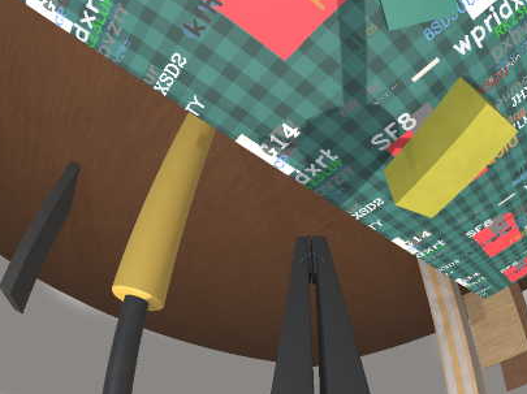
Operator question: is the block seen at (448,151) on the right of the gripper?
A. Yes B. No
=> A
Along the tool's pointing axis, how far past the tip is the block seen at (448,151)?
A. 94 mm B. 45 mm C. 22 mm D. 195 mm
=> B
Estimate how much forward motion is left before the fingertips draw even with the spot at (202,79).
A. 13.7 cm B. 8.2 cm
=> B
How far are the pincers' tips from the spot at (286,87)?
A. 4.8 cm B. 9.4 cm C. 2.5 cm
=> B
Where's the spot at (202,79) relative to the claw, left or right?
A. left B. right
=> A
